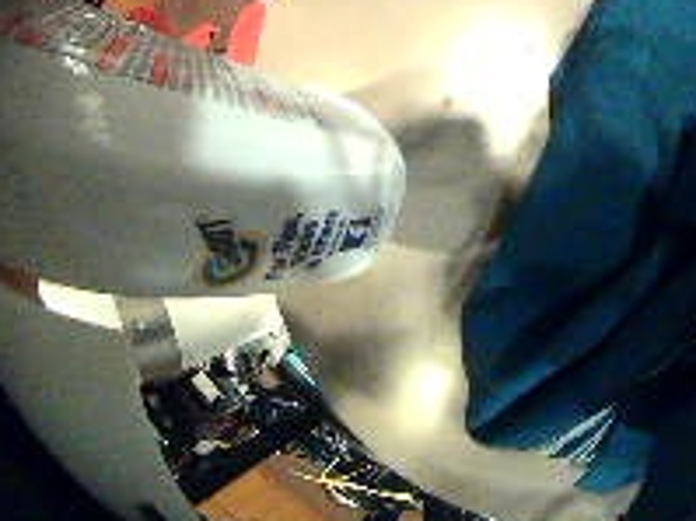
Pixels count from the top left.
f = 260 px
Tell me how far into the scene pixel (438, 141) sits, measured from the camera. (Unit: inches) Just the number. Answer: 4.5
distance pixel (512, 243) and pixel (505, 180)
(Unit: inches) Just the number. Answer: 1.3
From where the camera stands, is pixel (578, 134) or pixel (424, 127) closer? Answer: pixel (578, 134)
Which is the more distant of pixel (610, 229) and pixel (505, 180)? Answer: pixel (505, 180)
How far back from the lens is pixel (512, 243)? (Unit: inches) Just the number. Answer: 3.5
